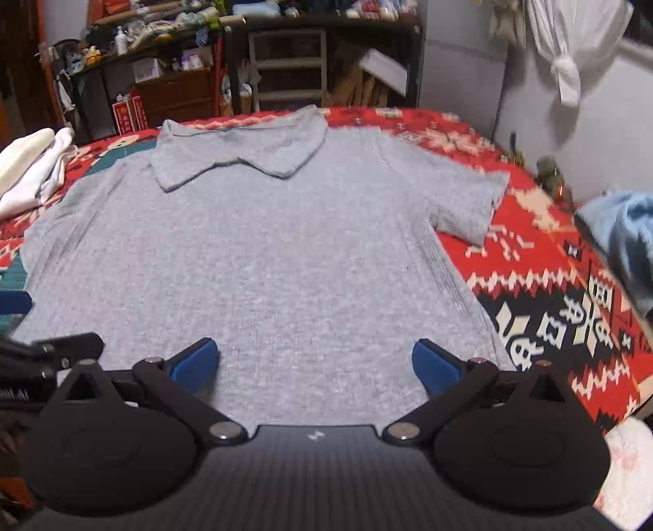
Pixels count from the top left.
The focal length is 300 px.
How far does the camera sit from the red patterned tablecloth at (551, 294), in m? Roughly 0.182 metres.
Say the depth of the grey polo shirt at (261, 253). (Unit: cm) Roughly 21.4 centimetres.
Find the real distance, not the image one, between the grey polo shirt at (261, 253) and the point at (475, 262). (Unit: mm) Roughly 161 millimetres.
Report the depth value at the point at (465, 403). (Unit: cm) Roughly 6.3 centimetres.
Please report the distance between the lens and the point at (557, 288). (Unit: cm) Roughly 18.6 centimetres.
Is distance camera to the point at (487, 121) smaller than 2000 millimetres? Yes.
